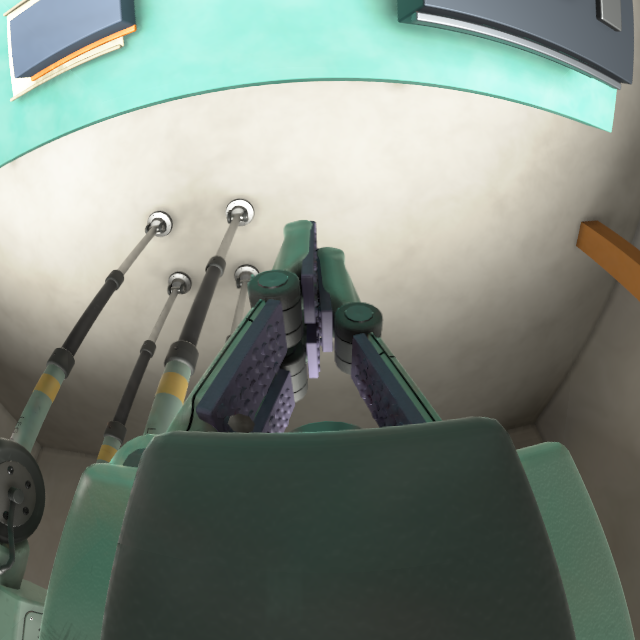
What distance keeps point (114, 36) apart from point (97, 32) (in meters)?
0.023

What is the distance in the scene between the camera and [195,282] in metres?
1.182

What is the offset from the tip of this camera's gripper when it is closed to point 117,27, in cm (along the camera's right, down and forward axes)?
(-16.8, -23.0, 1.9)

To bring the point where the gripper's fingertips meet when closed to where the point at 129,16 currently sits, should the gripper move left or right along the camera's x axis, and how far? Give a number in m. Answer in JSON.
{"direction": "left", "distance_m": 0.159}

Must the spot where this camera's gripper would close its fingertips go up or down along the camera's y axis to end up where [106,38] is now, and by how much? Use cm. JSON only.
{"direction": "up", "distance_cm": 23.5}

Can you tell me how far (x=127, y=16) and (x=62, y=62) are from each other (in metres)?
0.085

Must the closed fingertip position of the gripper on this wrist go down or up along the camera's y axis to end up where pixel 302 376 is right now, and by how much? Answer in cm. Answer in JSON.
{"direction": "down", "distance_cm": 3.4}

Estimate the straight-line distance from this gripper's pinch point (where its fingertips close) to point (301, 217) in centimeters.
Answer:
98.6

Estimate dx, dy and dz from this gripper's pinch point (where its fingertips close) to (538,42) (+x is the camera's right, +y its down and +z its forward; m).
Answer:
(0.169, -0.198, 0.008)

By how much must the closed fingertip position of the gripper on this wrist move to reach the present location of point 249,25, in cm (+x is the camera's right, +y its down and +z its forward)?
(-5.8, -23.5, 5.6)

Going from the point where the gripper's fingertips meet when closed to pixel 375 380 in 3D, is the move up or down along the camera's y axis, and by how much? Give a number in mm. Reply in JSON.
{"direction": "down", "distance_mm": 31}

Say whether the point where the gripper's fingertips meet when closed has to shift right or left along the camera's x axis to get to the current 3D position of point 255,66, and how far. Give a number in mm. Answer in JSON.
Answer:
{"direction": "left", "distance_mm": 54}

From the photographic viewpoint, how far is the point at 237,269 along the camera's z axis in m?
1.142

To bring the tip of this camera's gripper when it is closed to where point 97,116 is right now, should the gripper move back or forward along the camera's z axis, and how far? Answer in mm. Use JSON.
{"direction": "forward", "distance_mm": 84}

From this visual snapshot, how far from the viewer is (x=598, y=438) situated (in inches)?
56.65

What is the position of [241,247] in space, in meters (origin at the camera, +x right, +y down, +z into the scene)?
(-0.281, -0.259, 1.110)

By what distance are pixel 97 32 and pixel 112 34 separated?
22mm

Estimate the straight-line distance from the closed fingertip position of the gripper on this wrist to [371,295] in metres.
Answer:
1.172

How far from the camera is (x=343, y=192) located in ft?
3.319

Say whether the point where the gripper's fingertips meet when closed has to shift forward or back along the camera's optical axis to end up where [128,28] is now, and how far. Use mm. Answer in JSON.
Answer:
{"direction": "forward", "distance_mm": 29}
